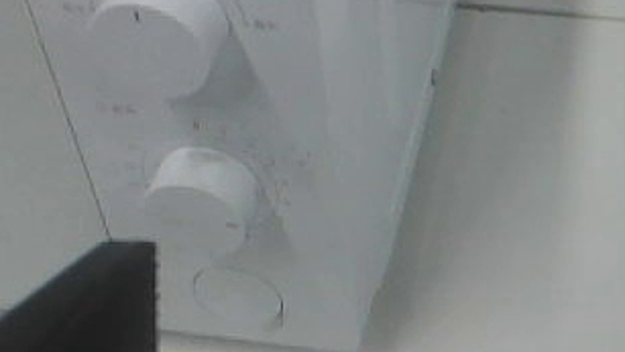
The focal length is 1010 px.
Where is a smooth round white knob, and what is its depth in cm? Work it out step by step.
Position in the image: (157, 29)
Edges: (98, 5), (213, 62)
Apparent size = √((213 − 98)² + (62 − 5)²) = 128 px
Actual size ≈ 3.6 cm
Depth = focal length × actual size ÷ apparent size = 1010 × 3.6 ÷ 128 = 28.4 cm
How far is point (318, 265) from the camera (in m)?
0.379
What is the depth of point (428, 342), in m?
0.435
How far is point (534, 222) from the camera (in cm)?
48.5
